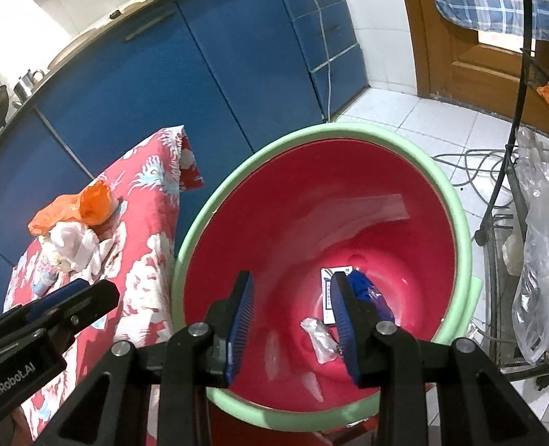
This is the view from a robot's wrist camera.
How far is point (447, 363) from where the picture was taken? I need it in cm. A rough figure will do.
6
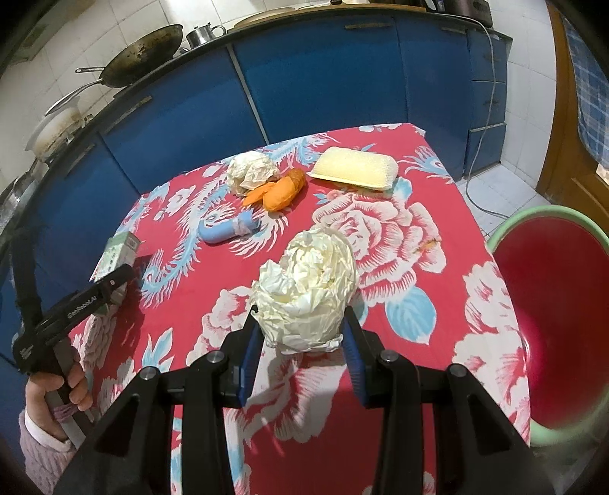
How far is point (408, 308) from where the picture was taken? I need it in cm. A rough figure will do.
14
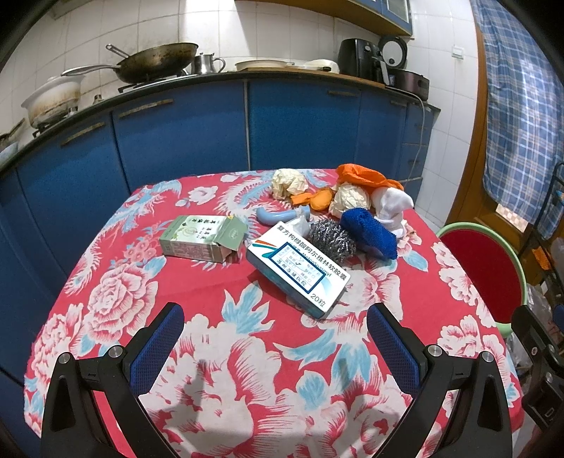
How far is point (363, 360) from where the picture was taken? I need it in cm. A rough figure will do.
15
